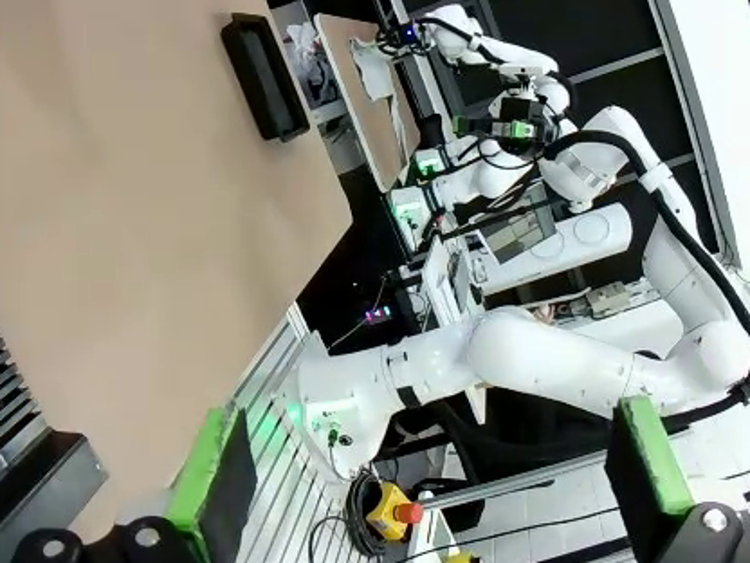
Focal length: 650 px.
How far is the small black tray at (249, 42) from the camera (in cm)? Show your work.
True size ~ 18.7 cm
Edges: (240, 15), (289, 138)
Size in the image = sqrt((289 - 240)**2 + (138 - 15)**2) = 132 px
Depth = focal length * true size / size in the image = 650 * 18.7 / 132 = 92.1 cm
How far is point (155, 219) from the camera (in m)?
0.545
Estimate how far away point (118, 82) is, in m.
0.545
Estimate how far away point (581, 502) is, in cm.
331.5
